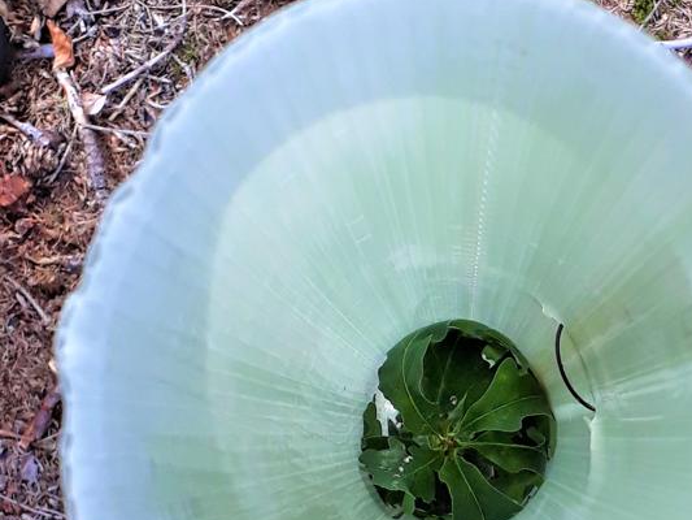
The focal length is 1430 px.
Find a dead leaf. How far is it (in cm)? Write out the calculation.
Position in the image: (40, 420)
Opposite edges: (22, 449), (57, 390)
Span in pixels = sqrt((57 - 22)**2 + (449 - 390)**2) = 69 px
Actual span ~ 5.5 cm
Depth = focal length * actual span / span in pixels = 1430 * 5.5 / 69 = 114.0 cm
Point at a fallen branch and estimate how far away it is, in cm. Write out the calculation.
Position in the image: (86, 135)
Opposite edges: (62, 68), (105, 202)
Span in pixels = sqrt((105 - 62)**2 + (202 - 68)**2) = 141 px
Actual span ~ 11.2 cm
Depth = focal length * actual span / span in pixels = 1430 * 11.2 / 141 = 113.6 cm
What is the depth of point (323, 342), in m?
0.902
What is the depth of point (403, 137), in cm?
83.6
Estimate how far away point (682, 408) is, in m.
0.827
